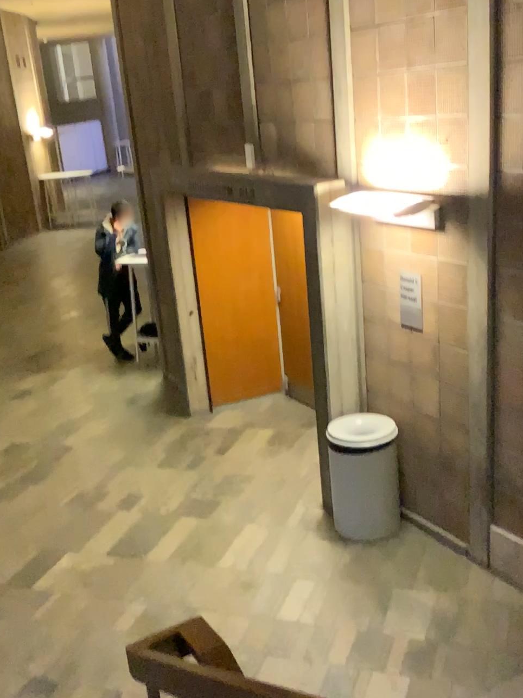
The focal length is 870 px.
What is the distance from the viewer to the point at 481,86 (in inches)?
171

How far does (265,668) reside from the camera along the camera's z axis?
4420 millimetres

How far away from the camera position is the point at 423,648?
177 inches

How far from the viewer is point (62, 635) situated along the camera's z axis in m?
4.84
